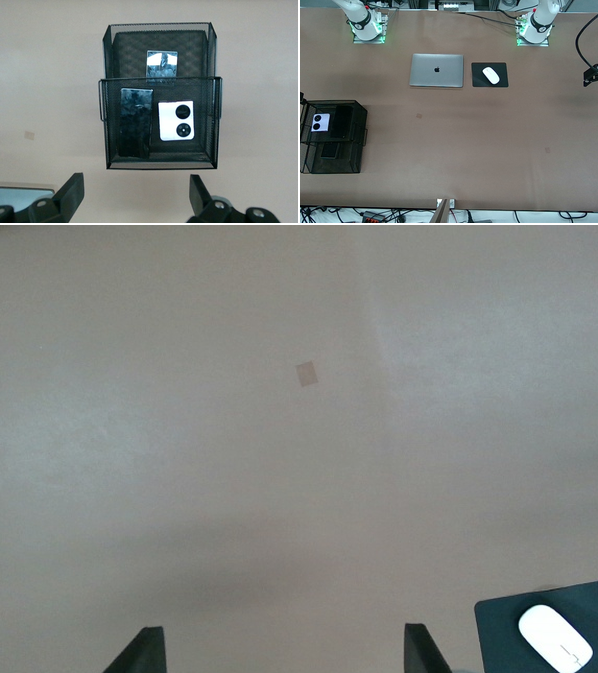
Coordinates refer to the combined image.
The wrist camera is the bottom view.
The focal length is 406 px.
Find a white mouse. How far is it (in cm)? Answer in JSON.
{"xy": [557, 639], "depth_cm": 54.7}
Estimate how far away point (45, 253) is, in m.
0.539
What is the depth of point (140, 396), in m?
0.556
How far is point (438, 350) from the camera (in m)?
0.531
